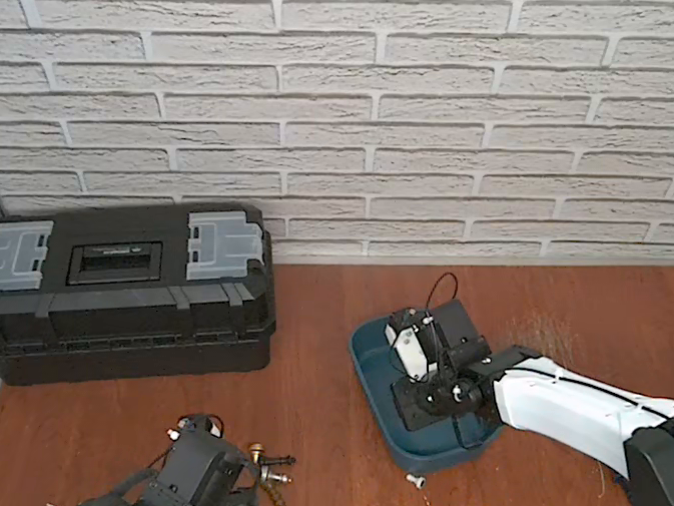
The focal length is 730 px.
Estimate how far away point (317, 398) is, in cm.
106.5
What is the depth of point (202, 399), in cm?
105.7
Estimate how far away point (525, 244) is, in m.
1.25
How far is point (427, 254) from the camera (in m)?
1.26
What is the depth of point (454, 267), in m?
1.24
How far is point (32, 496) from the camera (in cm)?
95.7
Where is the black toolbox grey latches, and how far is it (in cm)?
(150, 288), 95.5 cm
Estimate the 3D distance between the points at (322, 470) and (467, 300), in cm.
38.5
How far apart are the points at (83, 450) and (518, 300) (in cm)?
71.2
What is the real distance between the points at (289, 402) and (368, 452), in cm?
13.8
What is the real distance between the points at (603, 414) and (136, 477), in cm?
40.2
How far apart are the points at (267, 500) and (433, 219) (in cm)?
54.8
